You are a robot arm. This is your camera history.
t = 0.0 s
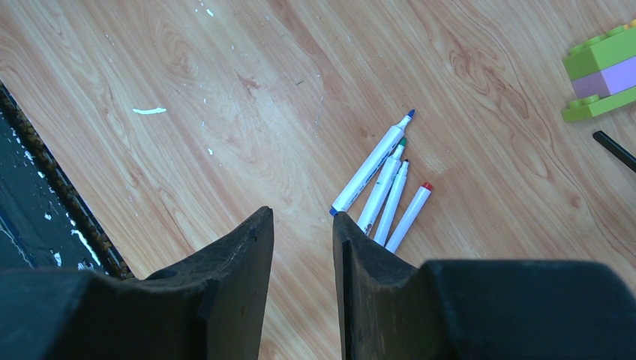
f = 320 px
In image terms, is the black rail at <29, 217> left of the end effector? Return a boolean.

True

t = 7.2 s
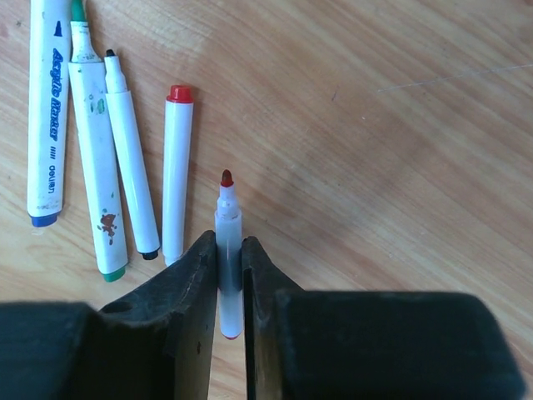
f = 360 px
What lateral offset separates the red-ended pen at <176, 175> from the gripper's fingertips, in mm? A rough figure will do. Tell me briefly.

Roughly 20mm left.

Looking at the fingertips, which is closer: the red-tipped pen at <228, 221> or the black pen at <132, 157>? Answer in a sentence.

The red-tipped pen sits closer.

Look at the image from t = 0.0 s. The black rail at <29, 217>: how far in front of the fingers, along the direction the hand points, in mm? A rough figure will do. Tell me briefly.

Around 93mm forward.

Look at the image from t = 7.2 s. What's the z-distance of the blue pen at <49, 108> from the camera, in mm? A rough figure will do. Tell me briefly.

Roughly 129mm.

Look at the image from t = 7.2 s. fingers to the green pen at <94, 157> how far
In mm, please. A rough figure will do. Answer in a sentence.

The gap is 62mm.

